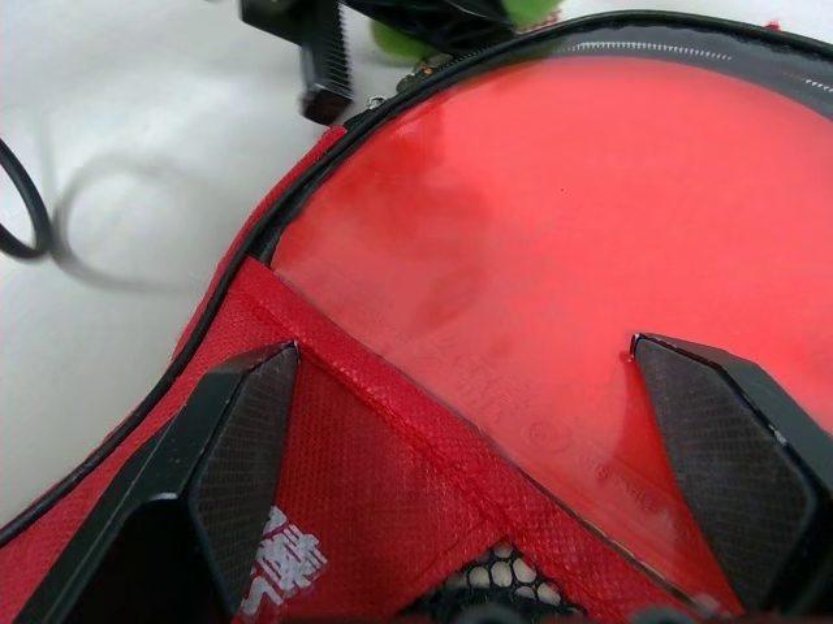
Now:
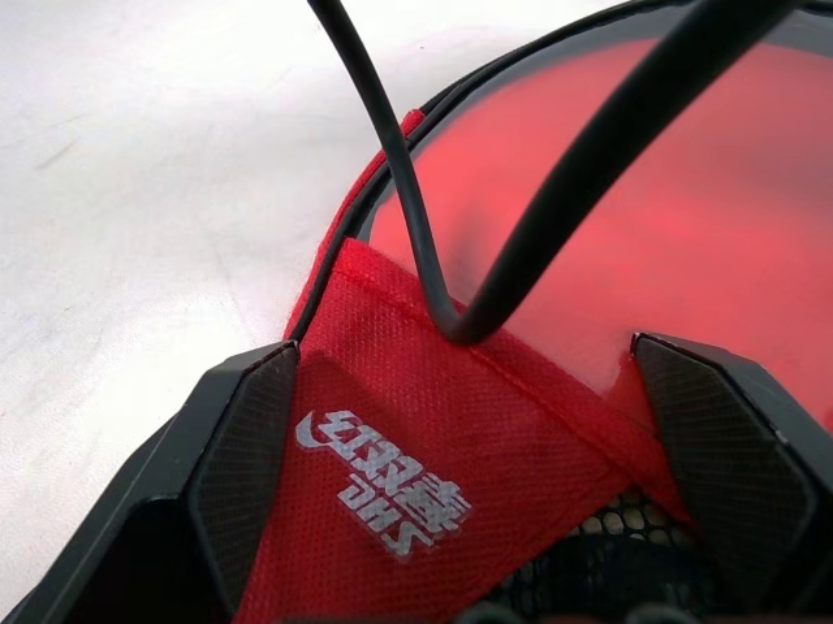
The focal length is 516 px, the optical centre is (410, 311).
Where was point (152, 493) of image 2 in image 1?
on the gripper
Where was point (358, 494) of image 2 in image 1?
hidden
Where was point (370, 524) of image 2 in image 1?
hidden
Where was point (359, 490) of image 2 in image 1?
hidden
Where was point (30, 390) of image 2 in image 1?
out of view
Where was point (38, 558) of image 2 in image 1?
out of view
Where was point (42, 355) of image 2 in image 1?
out of view
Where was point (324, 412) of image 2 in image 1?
hidden
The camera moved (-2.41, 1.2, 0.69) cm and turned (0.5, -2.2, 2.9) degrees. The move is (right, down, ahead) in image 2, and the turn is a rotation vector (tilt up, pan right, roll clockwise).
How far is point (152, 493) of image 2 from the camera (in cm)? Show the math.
In image 1: it moves with the camera, so can't triangulate
Depth ≈ 5.9 cm
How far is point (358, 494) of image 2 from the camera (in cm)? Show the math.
In image 1: hidden, so can't triangulate
Depth ≈ 8.7 cm
